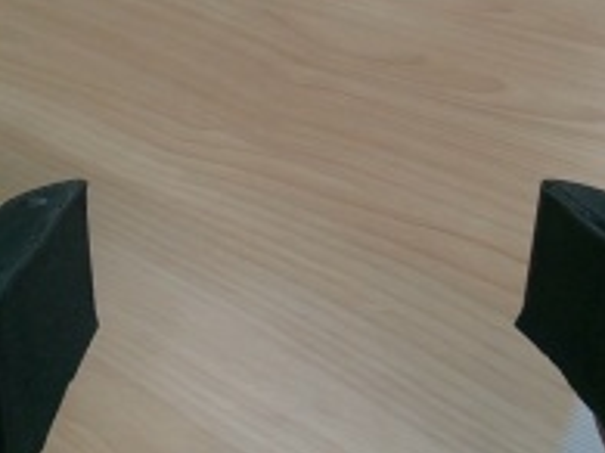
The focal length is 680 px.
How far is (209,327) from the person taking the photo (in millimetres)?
253

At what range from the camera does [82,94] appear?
34.0 cm

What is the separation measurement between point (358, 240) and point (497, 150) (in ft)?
0.262

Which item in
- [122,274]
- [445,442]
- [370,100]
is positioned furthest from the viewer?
[370,100]

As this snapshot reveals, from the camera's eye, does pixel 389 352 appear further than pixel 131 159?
No

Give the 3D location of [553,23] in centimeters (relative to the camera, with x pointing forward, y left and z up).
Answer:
(35.8, -13.2, 10.7)

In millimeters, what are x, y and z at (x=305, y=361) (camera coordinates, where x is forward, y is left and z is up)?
(244, -1, -48)

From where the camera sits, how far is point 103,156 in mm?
310

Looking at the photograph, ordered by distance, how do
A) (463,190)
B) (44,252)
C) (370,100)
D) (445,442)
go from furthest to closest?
(370,100) → (463,190) → (445,442) → (44,252)

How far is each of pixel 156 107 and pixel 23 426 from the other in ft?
0.895

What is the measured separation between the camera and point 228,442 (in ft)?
0.743

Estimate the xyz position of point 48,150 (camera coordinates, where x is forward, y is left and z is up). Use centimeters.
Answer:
(31.5, 12.2, 3.6)

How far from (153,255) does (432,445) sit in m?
0.128

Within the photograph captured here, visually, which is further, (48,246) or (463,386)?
(463,386)

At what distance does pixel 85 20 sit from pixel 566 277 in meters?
0.355

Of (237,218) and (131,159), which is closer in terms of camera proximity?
(237,218)

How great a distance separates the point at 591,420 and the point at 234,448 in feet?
0.379

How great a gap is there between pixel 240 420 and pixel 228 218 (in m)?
0.088

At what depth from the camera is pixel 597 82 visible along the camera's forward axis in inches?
12.91

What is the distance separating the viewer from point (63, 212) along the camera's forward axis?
0.280 feet

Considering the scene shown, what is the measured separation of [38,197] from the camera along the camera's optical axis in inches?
3.50

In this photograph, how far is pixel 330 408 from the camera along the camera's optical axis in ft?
0.765

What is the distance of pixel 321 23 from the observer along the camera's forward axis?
0.368 meters
